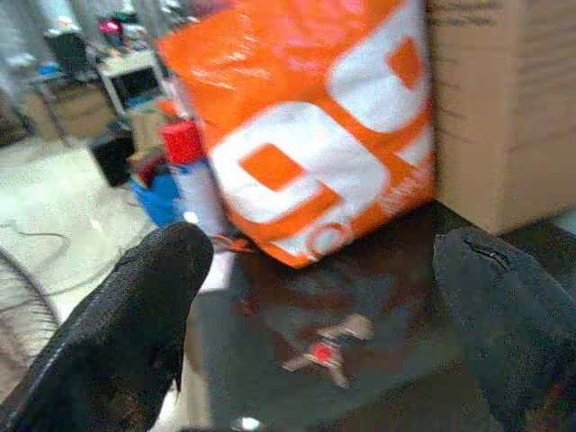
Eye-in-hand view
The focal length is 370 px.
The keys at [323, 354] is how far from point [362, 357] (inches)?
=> 1.6 inches
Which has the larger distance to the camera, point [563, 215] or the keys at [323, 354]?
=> Point [563, 215]
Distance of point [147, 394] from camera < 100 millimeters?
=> Yes
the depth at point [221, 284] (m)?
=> 0.513 meters
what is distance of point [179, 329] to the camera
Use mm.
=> 81 millimeters
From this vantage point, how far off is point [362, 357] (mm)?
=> 374 millimeters
